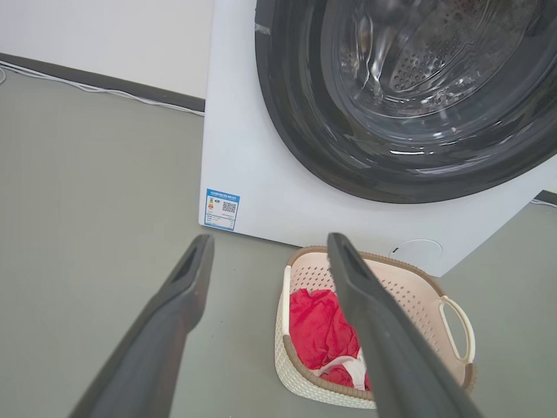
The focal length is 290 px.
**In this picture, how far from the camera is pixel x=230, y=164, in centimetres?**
52 cm

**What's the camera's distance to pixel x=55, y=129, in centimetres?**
80 cm

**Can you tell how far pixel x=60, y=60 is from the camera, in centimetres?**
99 cm

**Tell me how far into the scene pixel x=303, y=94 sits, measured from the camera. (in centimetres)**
41 cm

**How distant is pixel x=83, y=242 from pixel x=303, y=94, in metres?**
0.54 m

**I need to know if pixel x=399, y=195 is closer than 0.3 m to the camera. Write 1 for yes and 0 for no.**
0

